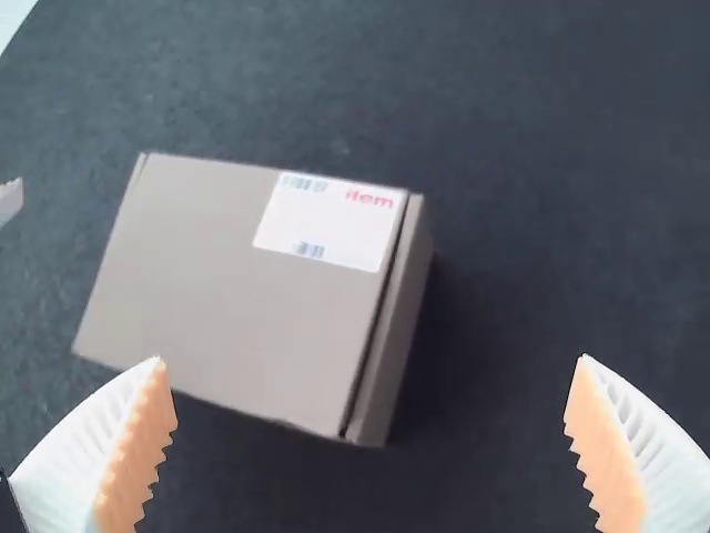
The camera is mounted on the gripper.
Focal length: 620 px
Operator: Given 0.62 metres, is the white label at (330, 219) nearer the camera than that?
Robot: yes
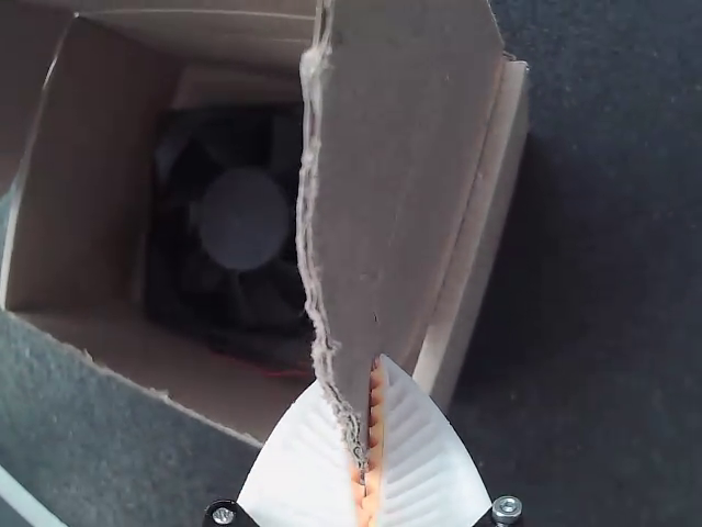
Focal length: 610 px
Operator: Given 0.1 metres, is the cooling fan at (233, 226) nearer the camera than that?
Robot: no
